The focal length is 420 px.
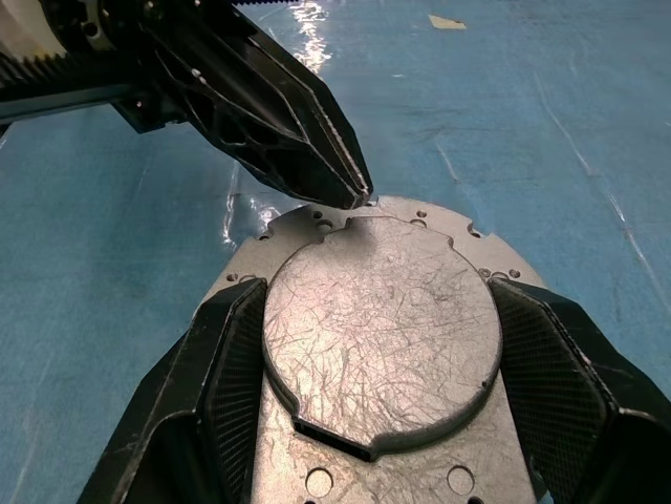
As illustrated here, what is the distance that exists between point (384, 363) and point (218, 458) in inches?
1.41

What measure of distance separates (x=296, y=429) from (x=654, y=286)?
0.501 ft

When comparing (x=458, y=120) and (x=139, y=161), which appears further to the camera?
(x=458, y=120)

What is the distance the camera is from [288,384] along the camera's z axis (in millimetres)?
80

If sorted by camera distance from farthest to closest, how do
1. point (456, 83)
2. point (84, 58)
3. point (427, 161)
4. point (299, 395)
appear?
point (456, 83) > point (427, 161) > point (84, 58) > point (299, 395)

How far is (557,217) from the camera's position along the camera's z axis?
0.583 ft

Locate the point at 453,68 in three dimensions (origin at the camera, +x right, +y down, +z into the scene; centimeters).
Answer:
(7.7, -11.8, 26.2)

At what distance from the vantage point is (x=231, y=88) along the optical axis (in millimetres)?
98

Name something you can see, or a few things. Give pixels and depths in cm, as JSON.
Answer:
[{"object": "lid", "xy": [383, 347], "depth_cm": 8.6}]

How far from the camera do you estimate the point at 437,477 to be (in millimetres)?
73

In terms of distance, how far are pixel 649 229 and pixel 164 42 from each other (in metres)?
0.197

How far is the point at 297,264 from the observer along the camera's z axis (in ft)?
0.329

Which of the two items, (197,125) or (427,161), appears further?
(427,161)

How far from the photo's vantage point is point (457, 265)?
100 mm

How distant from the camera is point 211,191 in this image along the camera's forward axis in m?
0.177

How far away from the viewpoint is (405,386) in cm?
8.0

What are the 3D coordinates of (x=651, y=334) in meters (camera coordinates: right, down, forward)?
(0.111, 0.028, 0.143)

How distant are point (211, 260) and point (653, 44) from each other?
0.334m
